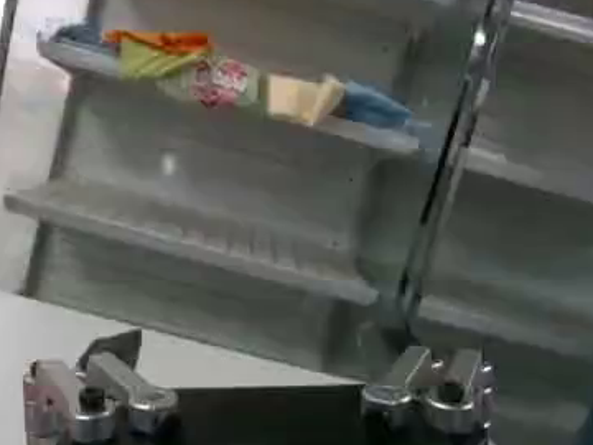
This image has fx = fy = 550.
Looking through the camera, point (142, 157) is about 1.56 m away.
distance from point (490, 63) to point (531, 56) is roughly 0.31 m
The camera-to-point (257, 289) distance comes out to 1.61 m.
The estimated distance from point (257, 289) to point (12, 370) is 1.20 m.
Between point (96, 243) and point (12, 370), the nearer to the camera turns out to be point (12, 370).
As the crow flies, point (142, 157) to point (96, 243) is 0.29 m.
